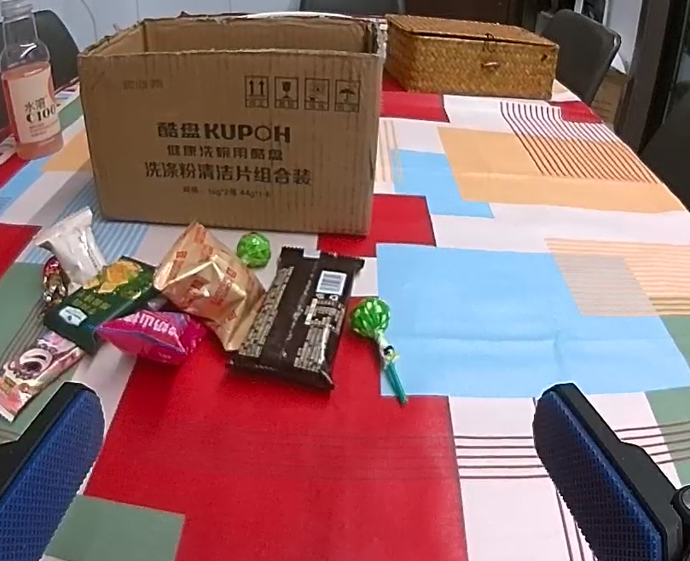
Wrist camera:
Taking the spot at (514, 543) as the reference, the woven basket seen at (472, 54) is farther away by 48.3 centimeters.
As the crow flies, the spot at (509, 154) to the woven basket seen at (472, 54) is 22.6 centimeters.
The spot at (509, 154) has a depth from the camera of 57.5 centimeters.
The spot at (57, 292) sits 32.9 centimeters from the camera.
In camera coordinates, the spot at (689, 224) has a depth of 46.8 centimeters.
